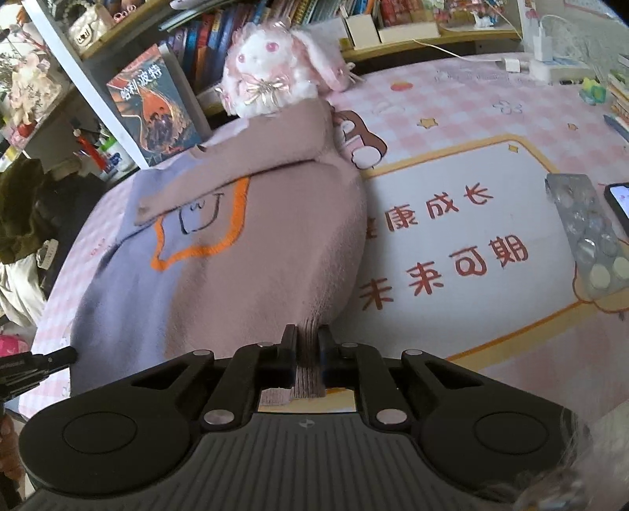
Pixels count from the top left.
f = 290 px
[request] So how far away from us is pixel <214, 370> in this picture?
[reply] about 0.084 m
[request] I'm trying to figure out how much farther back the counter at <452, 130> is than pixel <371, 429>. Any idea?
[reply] about 0.226 m
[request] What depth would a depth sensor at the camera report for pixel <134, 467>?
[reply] about 0.036 m
